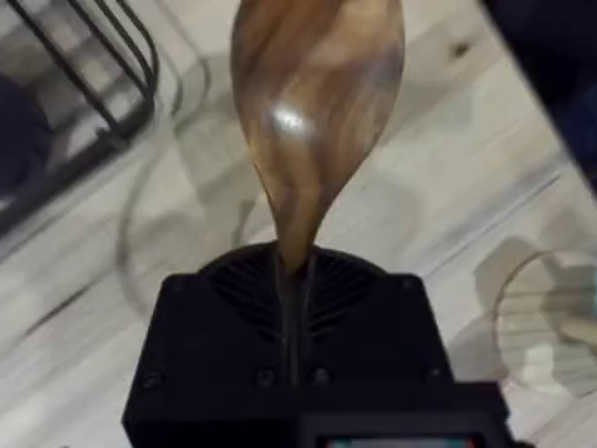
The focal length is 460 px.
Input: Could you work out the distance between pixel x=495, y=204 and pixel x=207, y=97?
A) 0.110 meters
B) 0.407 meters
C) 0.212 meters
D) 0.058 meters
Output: C) 0.212 meters
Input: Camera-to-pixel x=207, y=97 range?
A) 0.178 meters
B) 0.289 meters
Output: B) 0.289 meters
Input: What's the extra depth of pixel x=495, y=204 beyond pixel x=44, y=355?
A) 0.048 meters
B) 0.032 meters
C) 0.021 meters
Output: A) 0.048 meters
